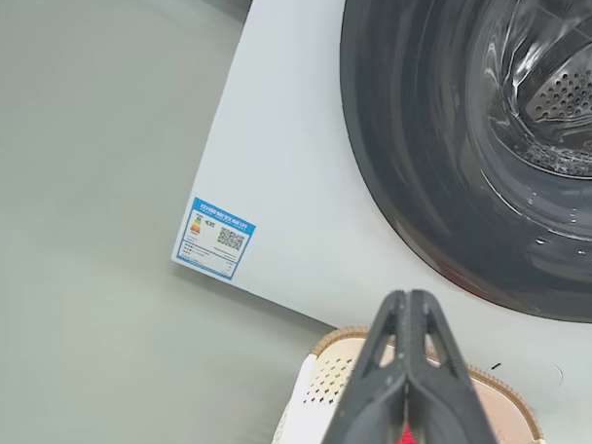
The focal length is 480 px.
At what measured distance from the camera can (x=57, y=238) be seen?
1.998ft

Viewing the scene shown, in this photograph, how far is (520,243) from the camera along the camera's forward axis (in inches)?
17.11

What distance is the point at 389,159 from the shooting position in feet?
1.36

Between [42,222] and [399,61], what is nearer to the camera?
[399,61]

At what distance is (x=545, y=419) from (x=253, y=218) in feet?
1.73

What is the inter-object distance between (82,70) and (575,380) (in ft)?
2.84

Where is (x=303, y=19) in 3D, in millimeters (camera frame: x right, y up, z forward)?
(8, 155, 395)

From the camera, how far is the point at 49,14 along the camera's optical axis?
0.90 m

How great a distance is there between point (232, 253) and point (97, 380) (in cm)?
18.8

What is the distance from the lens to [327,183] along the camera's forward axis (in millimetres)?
474

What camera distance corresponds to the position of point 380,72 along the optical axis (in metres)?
0.38

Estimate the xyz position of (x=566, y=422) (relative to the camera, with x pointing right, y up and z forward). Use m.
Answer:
(0.467, -0.347, 0.715)

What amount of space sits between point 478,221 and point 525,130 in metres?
0.09

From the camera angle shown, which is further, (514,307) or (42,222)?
(42,222)

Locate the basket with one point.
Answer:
(305, 425)

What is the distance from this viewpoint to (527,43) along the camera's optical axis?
0.37 metres

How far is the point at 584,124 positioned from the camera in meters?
0.41
